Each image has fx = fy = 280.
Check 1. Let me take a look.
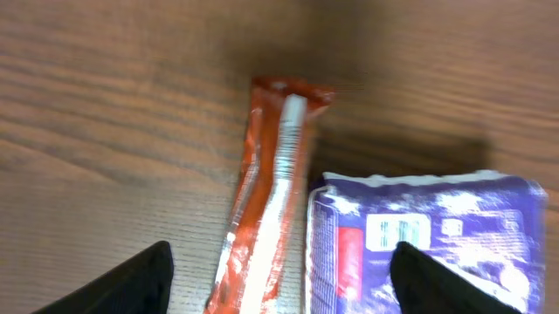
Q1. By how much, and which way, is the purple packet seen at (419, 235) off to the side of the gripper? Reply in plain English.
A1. 75 mm right, more or less.

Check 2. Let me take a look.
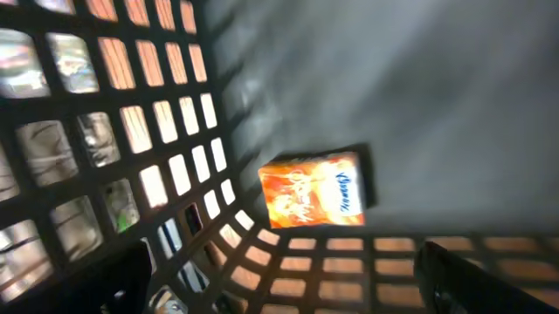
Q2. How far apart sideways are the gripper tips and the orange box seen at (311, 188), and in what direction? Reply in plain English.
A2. Around 22 mm right.

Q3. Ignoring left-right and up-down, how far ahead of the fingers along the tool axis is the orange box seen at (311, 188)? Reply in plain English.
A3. Estimated 107 mm.

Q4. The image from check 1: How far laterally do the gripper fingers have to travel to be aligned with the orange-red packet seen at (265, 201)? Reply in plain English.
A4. My estimate is 9 mm left.

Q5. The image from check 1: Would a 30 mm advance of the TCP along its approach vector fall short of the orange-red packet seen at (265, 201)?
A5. Yes

